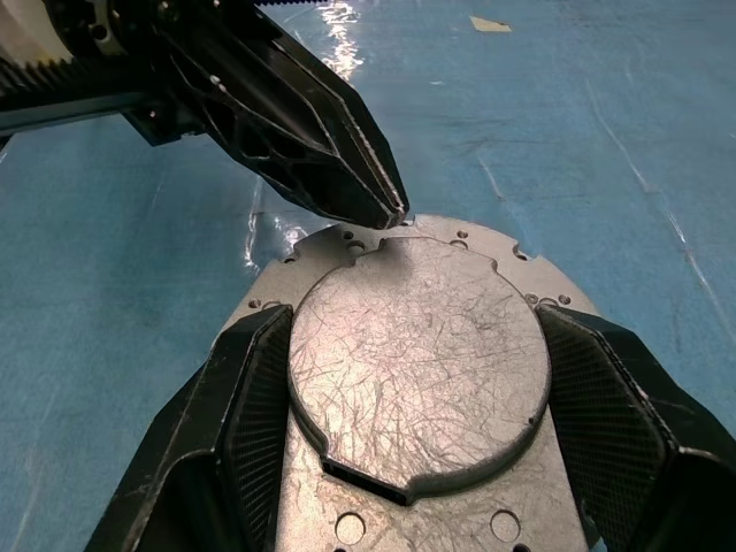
Tell me how far into the scene the surface at <326, 289> sits, measured from the camera. Use millimetres. Answer: about 100 millimetres
Can you tell if the lid at <420, 380> is more than 50 millimetres away from the camera? Answer: yes
Which one's nearer, the surface at <480, 522> or the surface at <611, 238>? Answer: the surface at <480, 522>
